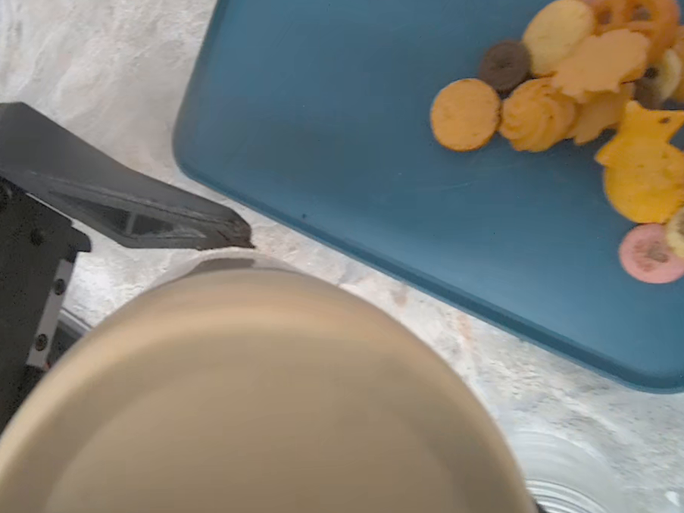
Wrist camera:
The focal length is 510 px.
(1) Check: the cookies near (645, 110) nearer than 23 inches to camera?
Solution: yes
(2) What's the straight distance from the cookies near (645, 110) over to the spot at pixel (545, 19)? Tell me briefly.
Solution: Estimated: 3 inches.
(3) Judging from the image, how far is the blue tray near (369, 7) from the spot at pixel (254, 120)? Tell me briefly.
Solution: Best guess: 5 inches.
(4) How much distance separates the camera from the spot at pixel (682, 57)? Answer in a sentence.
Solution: That's 12 inches.
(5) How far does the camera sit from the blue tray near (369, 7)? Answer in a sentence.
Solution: The blue tray near (369, 7) sits about 15 inches away.
